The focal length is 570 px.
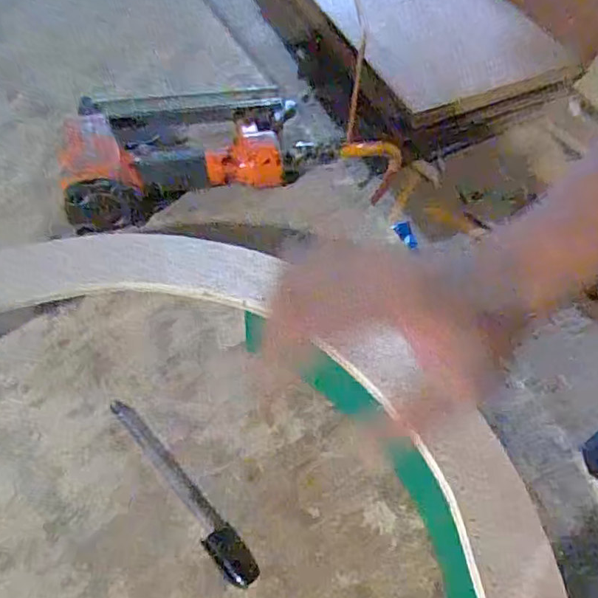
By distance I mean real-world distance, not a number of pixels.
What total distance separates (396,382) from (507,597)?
131 millimetres

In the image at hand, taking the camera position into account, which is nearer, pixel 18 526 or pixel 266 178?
pixel 18 526

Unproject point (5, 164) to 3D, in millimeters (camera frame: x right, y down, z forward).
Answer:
(-288, -132, 560)

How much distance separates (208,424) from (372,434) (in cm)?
12.0

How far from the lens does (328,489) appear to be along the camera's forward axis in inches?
15.42

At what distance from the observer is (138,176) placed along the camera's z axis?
0.505m

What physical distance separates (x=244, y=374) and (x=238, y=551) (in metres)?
0.129

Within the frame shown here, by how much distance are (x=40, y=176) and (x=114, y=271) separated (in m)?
0.218

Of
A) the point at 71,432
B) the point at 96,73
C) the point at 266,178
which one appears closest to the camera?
the point at 71,432

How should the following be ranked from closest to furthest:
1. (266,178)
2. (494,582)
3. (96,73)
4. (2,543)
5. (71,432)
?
(494,582) → (2,543) → (71,432) → (266,178) → (96,73)

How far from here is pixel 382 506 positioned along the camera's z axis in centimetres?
38.6

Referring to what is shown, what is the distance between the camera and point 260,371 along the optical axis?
0.440 metres

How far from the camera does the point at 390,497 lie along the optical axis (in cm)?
39.0

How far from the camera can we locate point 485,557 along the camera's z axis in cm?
30.5

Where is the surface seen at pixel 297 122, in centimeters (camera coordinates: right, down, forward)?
(-0.2, -18.7, 60.5)

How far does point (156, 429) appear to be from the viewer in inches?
16.10

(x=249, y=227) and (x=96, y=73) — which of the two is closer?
(x=249, y=227)

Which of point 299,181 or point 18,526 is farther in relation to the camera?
point 299,181

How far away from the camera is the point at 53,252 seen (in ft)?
1.353

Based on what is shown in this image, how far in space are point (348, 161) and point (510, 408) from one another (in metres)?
0.289

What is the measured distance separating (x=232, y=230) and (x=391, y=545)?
1.000 ft

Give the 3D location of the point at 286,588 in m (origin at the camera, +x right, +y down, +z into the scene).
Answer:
(-0.008, 0.179, 0.352)

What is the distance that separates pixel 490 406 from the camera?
428 mm
